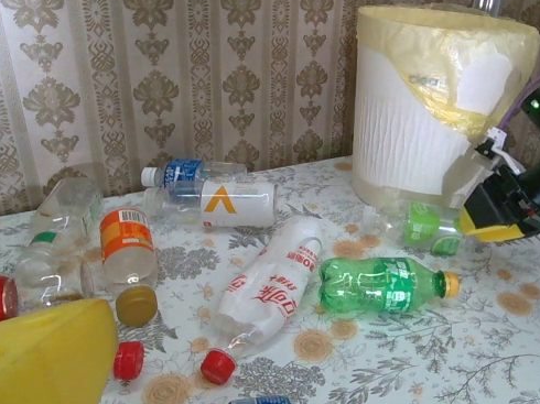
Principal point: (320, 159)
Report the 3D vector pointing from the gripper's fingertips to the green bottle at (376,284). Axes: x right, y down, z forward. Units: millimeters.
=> 60, 104, 378
